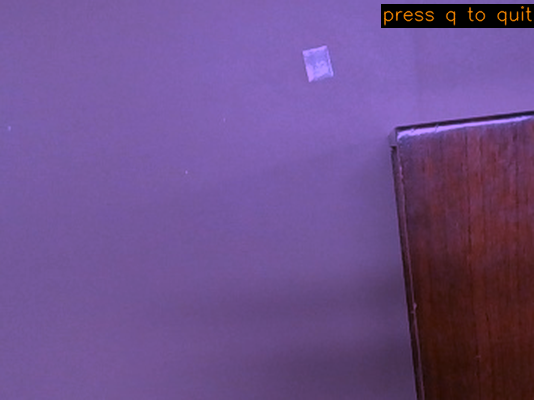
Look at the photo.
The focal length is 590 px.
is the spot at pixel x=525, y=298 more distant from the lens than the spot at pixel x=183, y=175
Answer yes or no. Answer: No.
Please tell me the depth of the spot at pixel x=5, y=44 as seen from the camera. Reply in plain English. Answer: The range from the camera to the spot at pixel x=5, y=44 is 617 millimeters.
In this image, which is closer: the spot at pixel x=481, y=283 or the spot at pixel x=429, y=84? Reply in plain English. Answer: Checking the spot at pixel x=481, y=283 against the spot at pixel x=429, y=84, the one with less depth is the spot at pixel x=481, y=283.
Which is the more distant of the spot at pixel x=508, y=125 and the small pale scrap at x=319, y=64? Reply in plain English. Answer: Comparing the spot at pixel x=508, y=125 with the small pale scrap at x=319, y=64, the object at greater depth is the small pale scrap at x=319, y=64.
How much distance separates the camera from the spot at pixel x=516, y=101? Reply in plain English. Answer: Measured from the camera, the spot at pixel x=516, y=101 is 536 millimeters away.
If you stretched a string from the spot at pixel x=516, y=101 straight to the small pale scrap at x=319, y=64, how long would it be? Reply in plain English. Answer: A straight line from the spot at pixel x=516, y=101 to the small pale scrap at x=319, y=64 would be 189 millimeters long.
